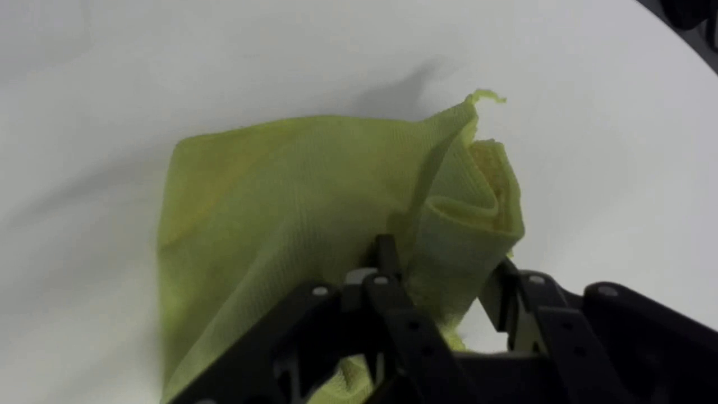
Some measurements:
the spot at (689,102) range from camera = 312 mm.
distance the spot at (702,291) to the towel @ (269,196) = 375 mm.
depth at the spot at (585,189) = 287 mm.
